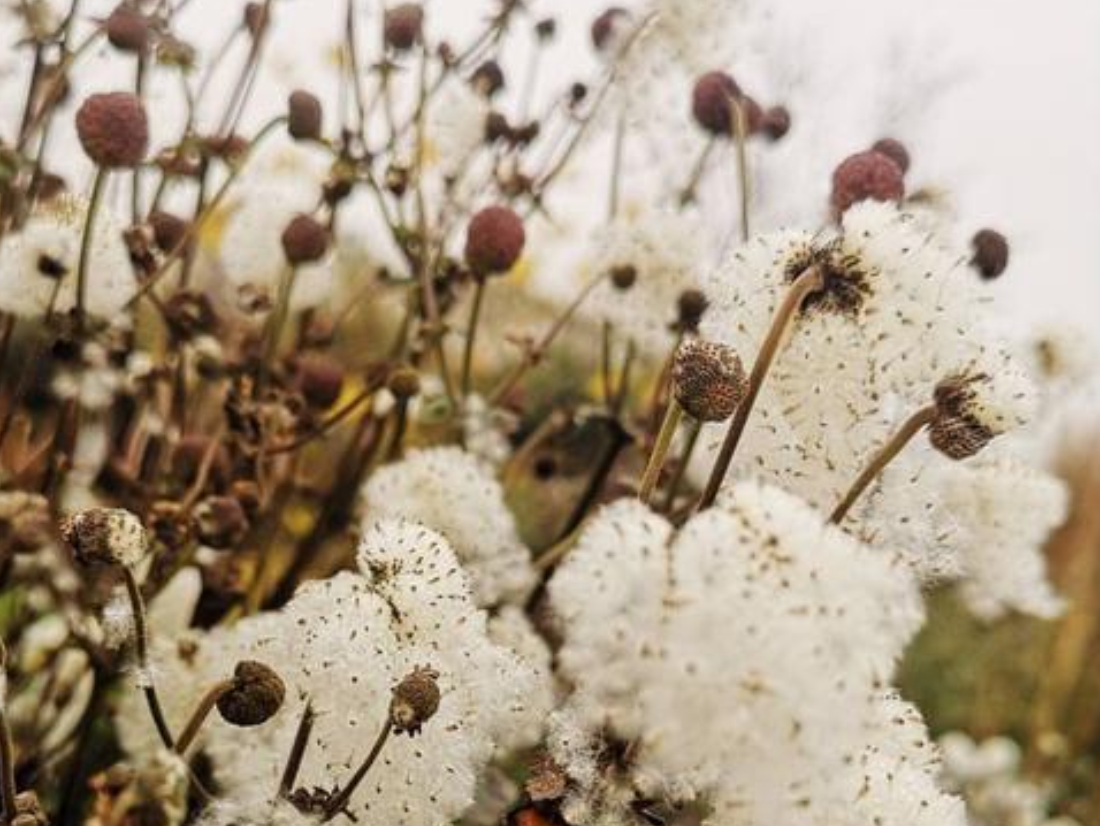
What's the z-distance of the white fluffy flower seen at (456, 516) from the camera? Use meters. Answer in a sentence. From the lens, the white fluffy flower seen at (456, 516) is about 0.279 meters away.
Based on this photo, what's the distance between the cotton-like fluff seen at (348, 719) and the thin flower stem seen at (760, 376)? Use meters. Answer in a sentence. Measured point to point, the cotton-like fluff seen at (348, 719) and the thin flower stem seen at (760, 376) are 0.059 meters apart.
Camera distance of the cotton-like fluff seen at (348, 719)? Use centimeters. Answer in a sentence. The estimated depth of the cotton-like fluff seen at (348, 719) from the camera is 22.3 centimeters.
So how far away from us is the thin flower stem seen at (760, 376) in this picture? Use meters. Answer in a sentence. In this image, the depth of the thin flower stem seen at (760, 376) is roughly 0.208 meters.
